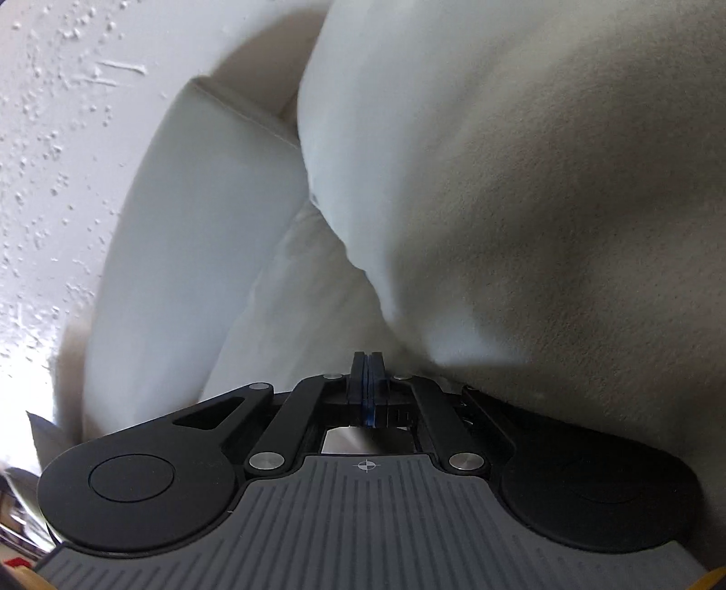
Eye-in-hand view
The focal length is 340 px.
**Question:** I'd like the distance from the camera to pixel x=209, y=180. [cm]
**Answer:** Around 29.9 cm.

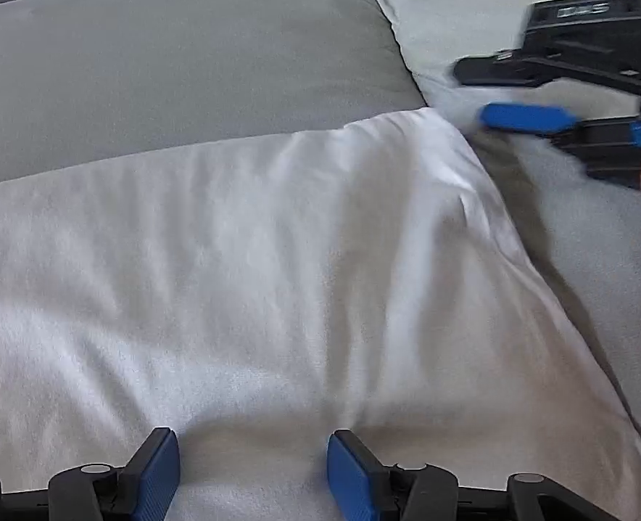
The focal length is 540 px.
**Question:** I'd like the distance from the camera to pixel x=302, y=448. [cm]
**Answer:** Around 15.2 cm.

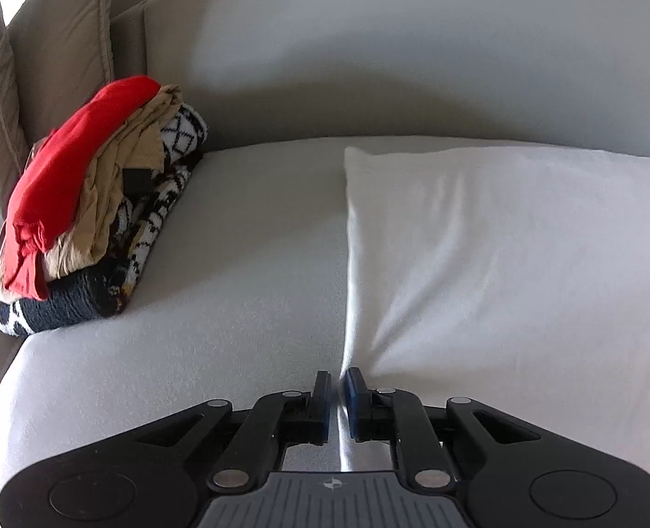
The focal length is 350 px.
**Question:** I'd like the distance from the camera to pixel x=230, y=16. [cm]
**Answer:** Around 33.9 cm.

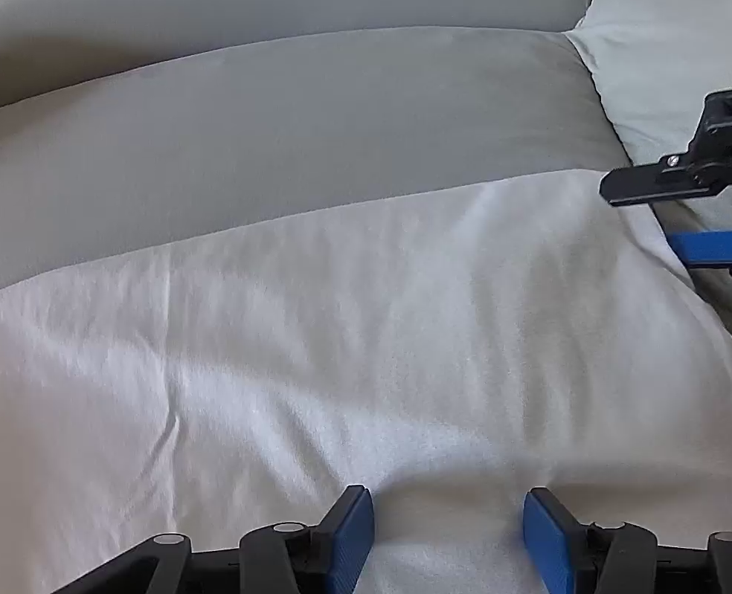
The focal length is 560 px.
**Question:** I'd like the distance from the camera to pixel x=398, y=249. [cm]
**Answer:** Around 22.9 cm.

